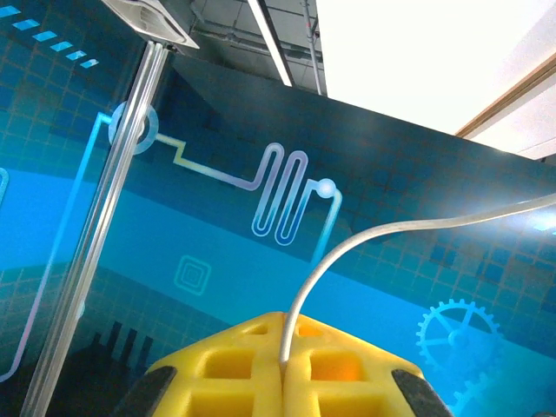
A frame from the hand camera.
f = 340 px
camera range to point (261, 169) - 724 millimeters
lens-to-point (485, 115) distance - 2785 millimeters
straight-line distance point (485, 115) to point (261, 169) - 2797 millimeters
